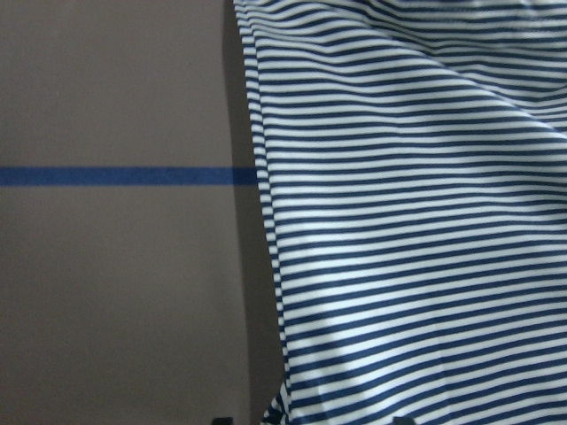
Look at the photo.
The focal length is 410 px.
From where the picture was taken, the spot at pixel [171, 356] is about 18.4 cm away.
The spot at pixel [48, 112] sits 20.2 cm from the camera.
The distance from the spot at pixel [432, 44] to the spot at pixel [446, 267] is 13.0 cm.
